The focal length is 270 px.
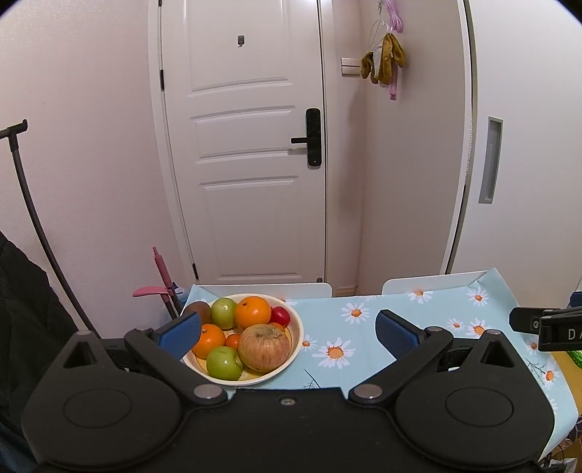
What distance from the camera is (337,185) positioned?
1284 millimetres

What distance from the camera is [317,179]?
127.2cm

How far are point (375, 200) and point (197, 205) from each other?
878 mm

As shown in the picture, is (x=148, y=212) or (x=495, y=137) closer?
(x=495, y=137)

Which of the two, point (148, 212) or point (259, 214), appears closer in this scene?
point (148, 212)

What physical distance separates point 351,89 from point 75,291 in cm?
133.7

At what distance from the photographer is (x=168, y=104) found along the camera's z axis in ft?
3.536

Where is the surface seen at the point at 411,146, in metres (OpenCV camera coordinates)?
(0.357, -0.306, 0.688)

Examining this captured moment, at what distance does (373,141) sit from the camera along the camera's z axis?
3.403 ft

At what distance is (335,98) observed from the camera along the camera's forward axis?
1.078 metres

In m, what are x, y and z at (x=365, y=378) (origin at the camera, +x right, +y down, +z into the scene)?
(0.114, 0.187, 0.359)

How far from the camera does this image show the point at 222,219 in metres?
1.385

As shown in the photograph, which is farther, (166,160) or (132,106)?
(166,160)

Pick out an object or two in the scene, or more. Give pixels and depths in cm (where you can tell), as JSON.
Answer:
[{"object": "kiwi", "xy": [199, 308]}, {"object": "small tangerine", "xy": [233, 340], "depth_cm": 39.0}, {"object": "red fruit", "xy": [280, 316], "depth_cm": 44.0}, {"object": "table", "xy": [400, 313]}, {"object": "large apple", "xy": [264, 346], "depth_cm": 33.9}, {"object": "cream bowl", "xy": [295, 337]}]

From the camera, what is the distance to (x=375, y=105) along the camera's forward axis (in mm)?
930

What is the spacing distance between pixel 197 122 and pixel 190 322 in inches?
49.47

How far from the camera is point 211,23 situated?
887mm

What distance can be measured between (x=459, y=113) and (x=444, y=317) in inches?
16.23
